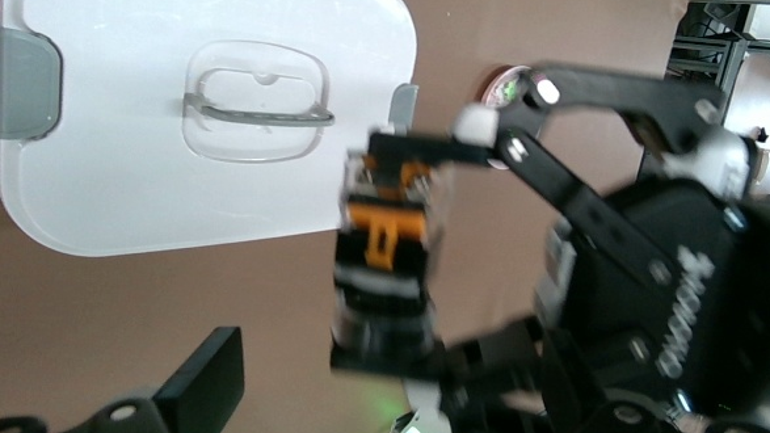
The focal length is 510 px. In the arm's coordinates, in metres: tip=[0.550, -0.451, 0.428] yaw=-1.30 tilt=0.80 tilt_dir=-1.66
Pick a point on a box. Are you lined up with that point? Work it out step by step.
Box: at (159, 173)
Going straight down, the gripper lands at: (369, 339)
Offset right in the picture ~ 0.015 m (measured in the arm's xy plane; from this camera angle, the point appears left of the landing spot)
Offset up in the picture ~ -0.013 m (measured in the arm's xy plane; from this camera angle, the point appears above the landing spot)
Picture right, in the arm's axes = (cos(yaw), sin(yaw)) = (cos(-1.30), sin(-1.30)) = (0.267, -0.964)
Picture up, in the arm's axes = (-sin(yaw), cos(yaw)) = (0.964, 0.267)
Move = offset right * picture right + offset up * picture up = 0.015 * (0.267, -0.964) + (-0.013) * (0.964, 0.267) = (-0.009, -0.018) m
Goal = tip + move = (0.550, -0.451) + (-0.009, -0.018) = (0.541, -0.469) m
Length of the move = sqrt((-0.009)**2 + (-0.018)**2) = 0.02012 m
Lined up (within 0.02 m)? 0.02012 >= 0.02, so no
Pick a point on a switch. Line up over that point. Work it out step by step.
Switch: at (383, 255)
Going straight down, the gripper lands at: (369, 339)
Offset right in the picture ~ 0.008 m
Offset up in the picture ~ 0.029 m
Picture right, in the arm's axes = (cos(yaw), sin(yaw)) = (cos(-1.30), sin(-1.30)) = (0.267, -0.964)
Picture up, in the arm's axes = (-sin(yaw), cos(yaw)) = (0.964, 0.267)
Move = offset right * picture right + offset up * picture up = 0.008 * (0.267, -0.964) + 0.029 * (0.964, 0.267) = (0.030, 0.000) m
Goal = tip + move = (0.550, -0.451) + (0.030, 0.000) = (0.580, -0.451) m
Length of the move = sqrt(0.030**2 + 0.000**2) = 0.030 m
Lined up before the move (within 0.02 m)? 0.030 >= 0.02, so no
